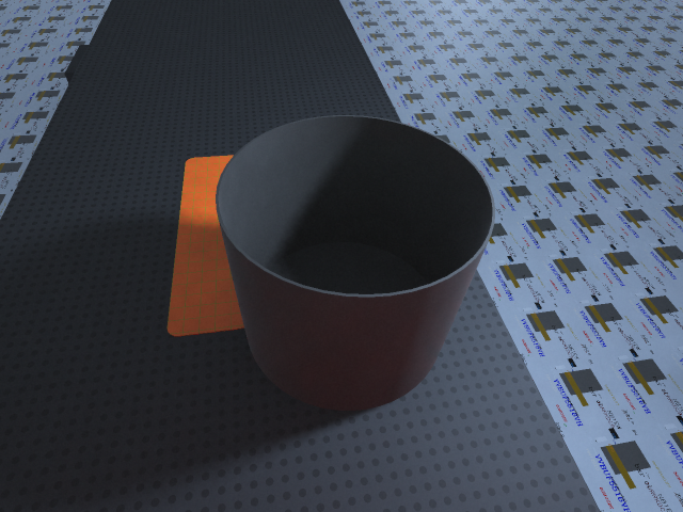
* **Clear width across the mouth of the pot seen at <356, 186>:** 9.1 inches
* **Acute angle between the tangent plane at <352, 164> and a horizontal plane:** 90 degrees
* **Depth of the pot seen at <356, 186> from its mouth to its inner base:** 7.4 inches
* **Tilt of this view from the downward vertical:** 42 degrees
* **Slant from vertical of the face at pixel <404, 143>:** 0 degrees
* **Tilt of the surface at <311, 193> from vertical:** 0 degrees
